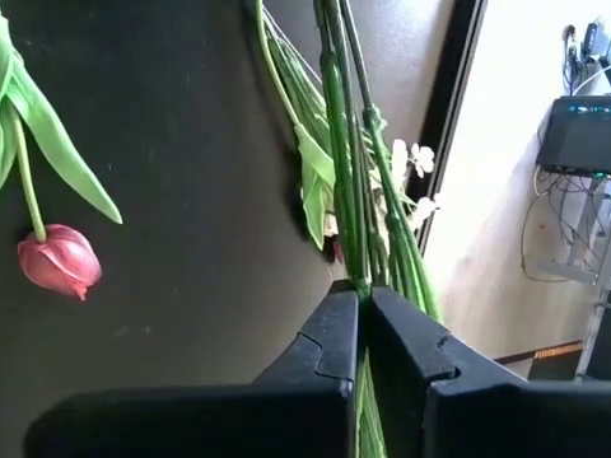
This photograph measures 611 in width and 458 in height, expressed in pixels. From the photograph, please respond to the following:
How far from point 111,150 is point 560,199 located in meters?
3.485

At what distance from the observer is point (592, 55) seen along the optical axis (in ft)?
9.124

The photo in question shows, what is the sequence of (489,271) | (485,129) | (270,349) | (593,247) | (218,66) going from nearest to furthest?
(218,66), (270,349), (485,129), (489,271), (593,247)

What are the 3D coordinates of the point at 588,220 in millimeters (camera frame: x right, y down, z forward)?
(2174, -63, 3019)

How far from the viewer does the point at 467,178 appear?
219.4cm

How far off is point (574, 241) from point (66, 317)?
3.622m

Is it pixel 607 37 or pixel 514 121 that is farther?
pixel 607 37

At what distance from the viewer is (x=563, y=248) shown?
325.5 cm

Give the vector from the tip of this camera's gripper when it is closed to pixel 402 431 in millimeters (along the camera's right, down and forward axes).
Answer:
(0, 18, -36)

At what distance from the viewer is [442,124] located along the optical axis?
46.6 cm

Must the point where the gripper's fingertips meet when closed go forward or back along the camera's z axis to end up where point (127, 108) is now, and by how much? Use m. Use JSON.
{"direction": "forward", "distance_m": 0.166}

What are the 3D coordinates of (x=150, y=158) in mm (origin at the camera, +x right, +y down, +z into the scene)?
(-106, -48, 290)

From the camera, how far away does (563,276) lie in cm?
307.6

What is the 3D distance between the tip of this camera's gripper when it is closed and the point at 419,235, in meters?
0.392

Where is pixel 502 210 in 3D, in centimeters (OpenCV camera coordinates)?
(123.9, -11.6, 252.1)

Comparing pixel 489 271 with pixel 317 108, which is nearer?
pixel 317 108

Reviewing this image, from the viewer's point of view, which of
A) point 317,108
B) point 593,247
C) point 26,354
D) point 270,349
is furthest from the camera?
point 593,247

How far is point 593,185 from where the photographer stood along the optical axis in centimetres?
292.5

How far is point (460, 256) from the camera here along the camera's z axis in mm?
2310

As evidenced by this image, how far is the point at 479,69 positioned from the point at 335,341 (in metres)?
2.328

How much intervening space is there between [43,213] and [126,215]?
0.157 feet

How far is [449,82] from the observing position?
465mm

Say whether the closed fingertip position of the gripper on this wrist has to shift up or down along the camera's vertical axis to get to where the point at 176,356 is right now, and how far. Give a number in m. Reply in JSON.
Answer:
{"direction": "down", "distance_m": 0.084}

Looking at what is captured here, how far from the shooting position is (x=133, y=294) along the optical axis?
11.95 inches

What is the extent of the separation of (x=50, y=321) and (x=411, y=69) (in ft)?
1.306

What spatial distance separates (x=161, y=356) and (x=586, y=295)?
4.482 meters

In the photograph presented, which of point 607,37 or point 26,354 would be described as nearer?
point 26,354
